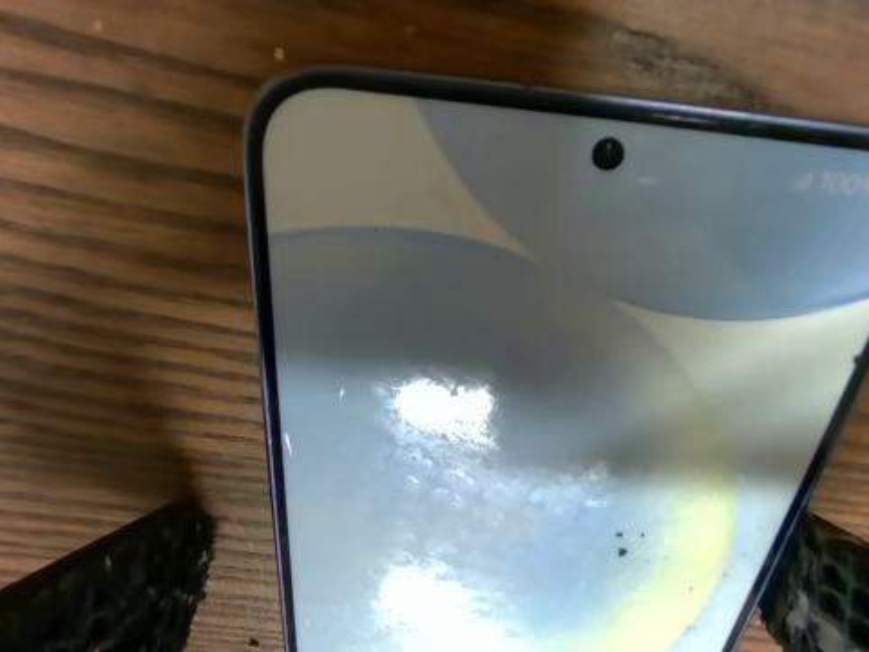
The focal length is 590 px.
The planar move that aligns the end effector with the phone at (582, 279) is 1.2 cm to the right and 4.5 cm up.
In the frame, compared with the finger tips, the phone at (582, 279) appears higher.
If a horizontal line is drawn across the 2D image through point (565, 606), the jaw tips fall above it.
